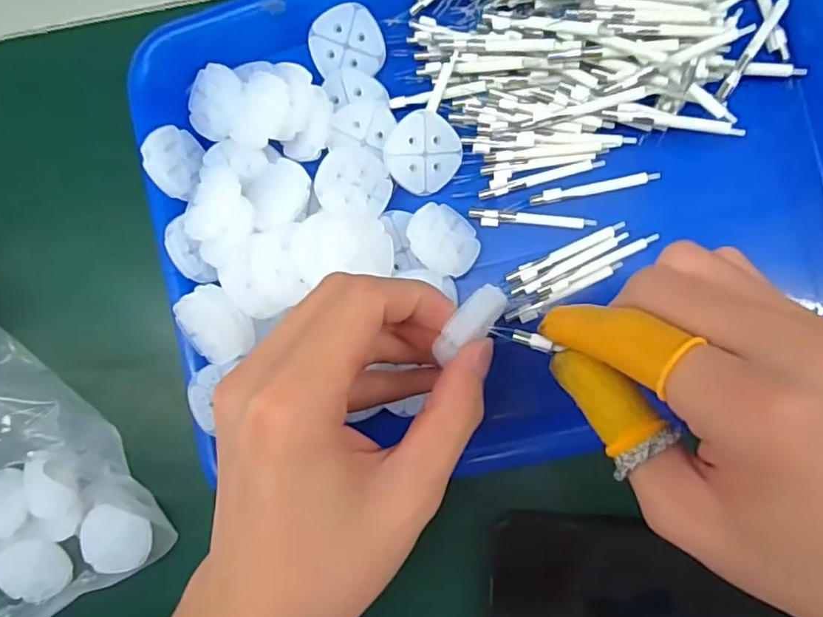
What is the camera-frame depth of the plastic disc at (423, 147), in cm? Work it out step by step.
Opposite edges: (396, 124), (449, 182)
Physical span across the line of sight ≈ 3.7 cm
Apparent span = √((449 - 396)² + (182 - 124)²) = 79 px
Focal length ≈ 580 px
Distance from the camera = focal length × physical span / apparent span = 580 × 3.7 / 79 = 27.2 cm
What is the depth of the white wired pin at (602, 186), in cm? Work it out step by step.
Opposite edges: (529, 200), (659, 176)
Physical span across the line of sight ≈ 6.2 cm
Apparent span = √((659 - 529)² + (200 - 176)²) = 132 px
Distance from the camera = focal length × physical span / apparent span = 580 × 6.2 / 132 = 27.2 cm
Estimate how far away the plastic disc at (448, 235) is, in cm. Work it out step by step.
Opposite edges: (410, 216), (472, 267)
Physical span across the line of sight ≈ 3.7 cm
Apparent span = √((472 - 410)² + (267 - 216)²) = 80 px
Distance from the camera = focal length × physical span / apparent span = 580 × 3.7 / 80 = 26.8 cm
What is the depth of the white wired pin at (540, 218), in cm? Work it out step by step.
Opposite edges: (468, 217), (596, 221)
Physical span across the line of sight ≈ 6.1 cm
Apparent span = √((596 - 468)² + (221 - 217)²) = 128 px
Distance from the camera = focal length × physical span / apparent span = 580 × 6.1 / 128 = 27.6 cm
